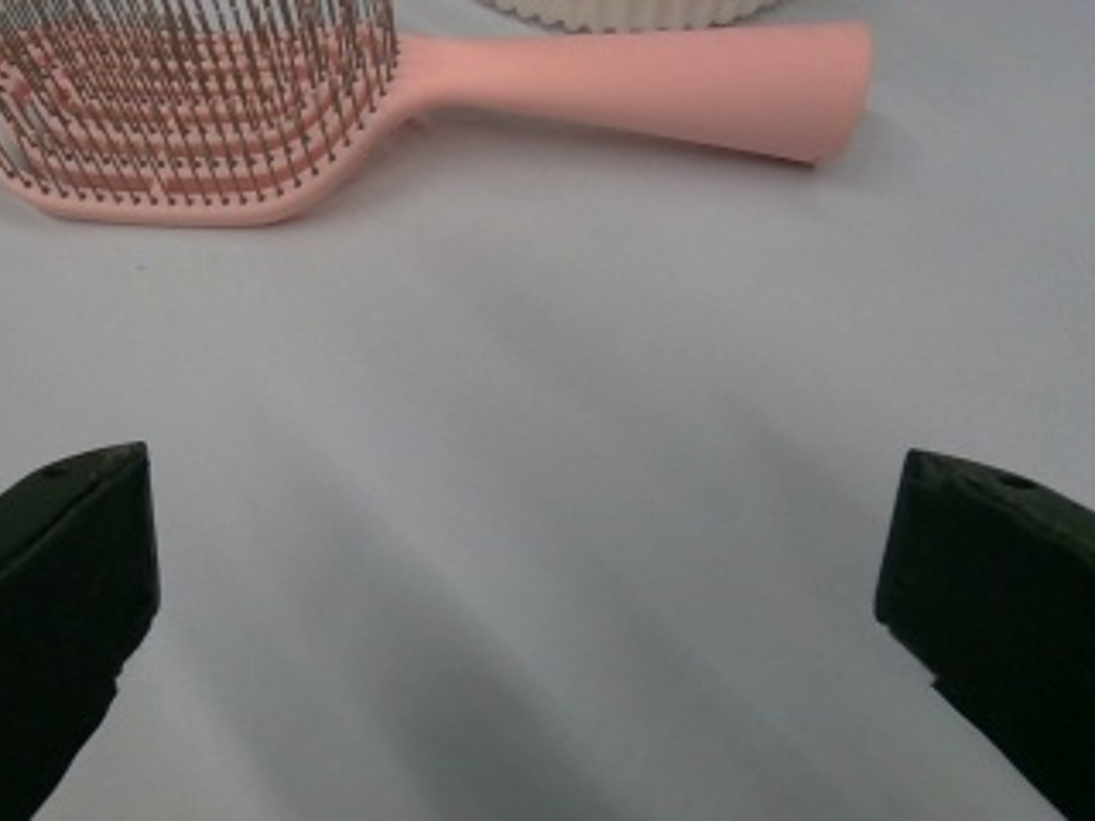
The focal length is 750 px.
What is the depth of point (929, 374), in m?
0.15
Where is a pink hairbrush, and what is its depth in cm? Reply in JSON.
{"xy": [162, 111], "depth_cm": 19.3}
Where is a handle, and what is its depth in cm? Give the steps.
Location: (747, 90)
Endpoints: (419, 94), (864, 94)
Apparent size = 864 - 419 = 445 px
Real size ~ 9.9 cm
Distance = focal length * real size / apparent size = 750 * 9.9 / 445 = 16.7 cm
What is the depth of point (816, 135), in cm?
16.8
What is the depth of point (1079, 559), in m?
0.06
